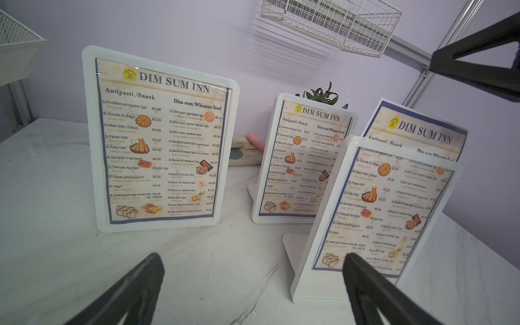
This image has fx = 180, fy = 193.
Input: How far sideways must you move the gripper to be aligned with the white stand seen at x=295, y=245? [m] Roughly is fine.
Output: right by 0.07
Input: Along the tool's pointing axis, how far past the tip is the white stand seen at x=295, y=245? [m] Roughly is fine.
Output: 0.16
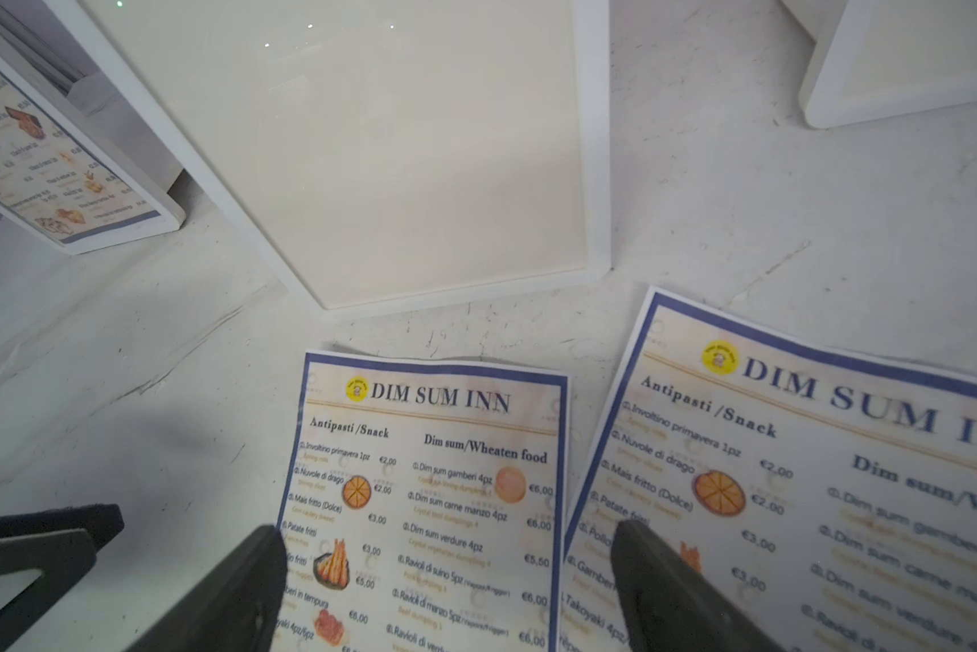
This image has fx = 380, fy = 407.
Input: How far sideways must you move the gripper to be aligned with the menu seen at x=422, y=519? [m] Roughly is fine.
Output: left by 0.01
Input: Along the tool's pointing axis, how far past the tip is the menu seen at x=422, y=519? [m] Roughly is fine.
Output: 0.06
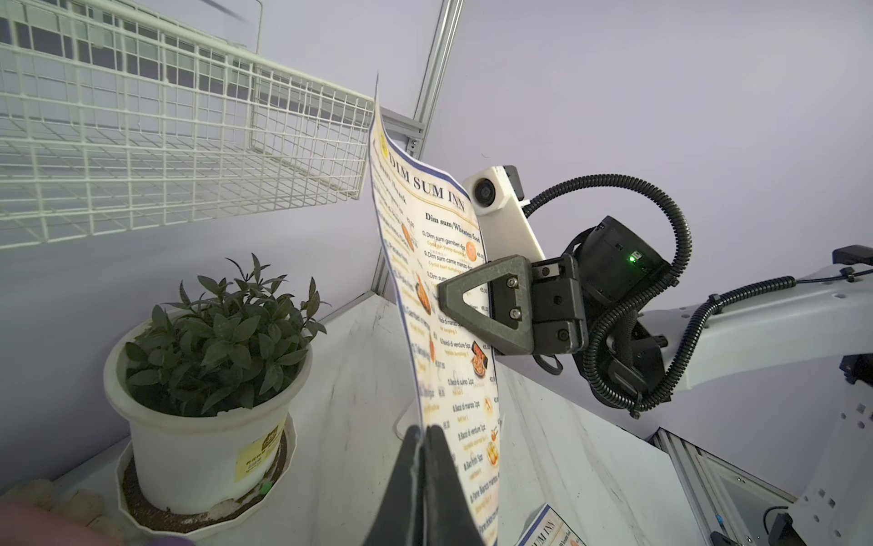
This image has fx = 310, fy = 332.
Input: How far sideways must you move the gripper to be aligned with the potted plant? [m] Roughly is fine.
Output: left by 0.17
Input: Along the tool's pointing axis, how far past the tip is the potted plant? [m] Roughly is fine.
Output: 0.14
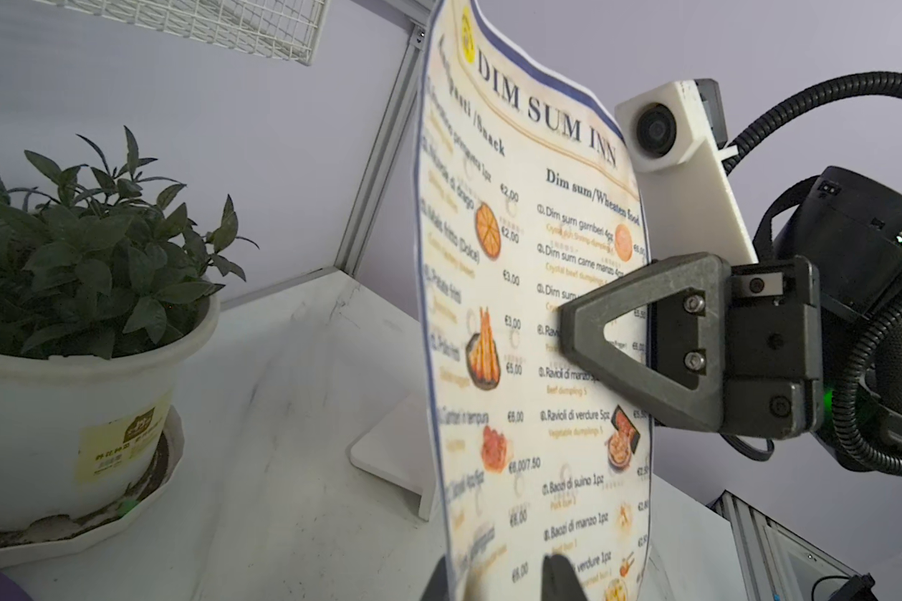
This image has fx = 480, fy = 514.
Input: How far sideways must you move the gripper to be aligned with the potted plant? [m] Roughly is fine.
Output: left by 0.26
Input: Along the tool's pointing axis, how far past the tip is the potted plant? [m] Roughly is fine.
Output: 0.17
